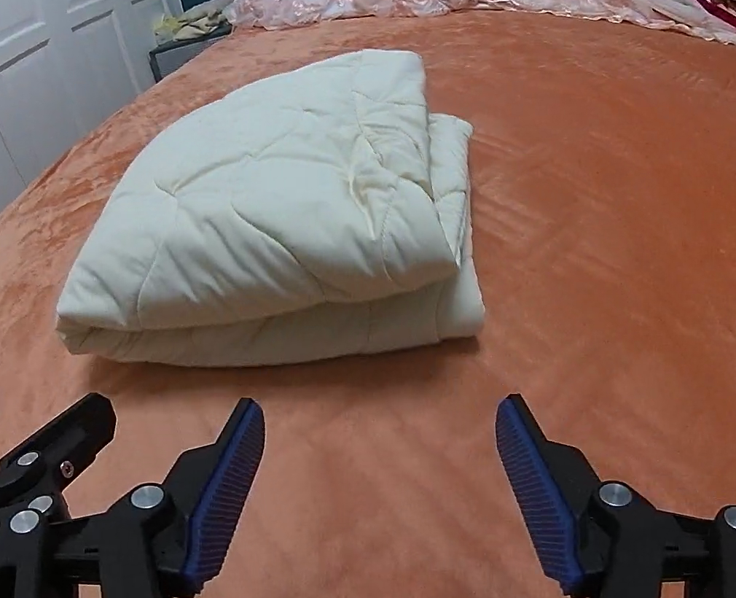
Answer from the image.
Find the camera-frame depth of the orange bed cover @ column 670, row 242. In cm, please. 29.2 cm
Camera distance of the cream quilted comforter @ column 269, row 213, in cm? 20.4 cm
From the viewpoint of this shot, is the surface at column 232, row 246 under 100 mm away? no
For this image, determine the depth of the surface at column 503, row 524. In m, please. 0.177 m
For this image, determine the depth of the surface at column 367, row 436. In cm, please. 22.2 cm
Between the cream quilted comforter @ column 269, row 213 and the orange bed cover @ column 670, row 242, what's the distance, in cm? 29.3 cm
